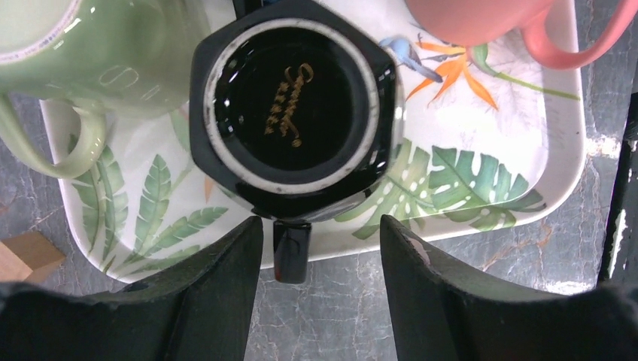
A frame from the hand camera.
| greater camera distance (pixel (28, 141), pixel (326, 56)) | pixel (28, 141) |
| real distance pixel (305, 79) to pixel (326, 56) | 1 centimetre |
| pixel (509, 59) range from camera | 20 centimetres |
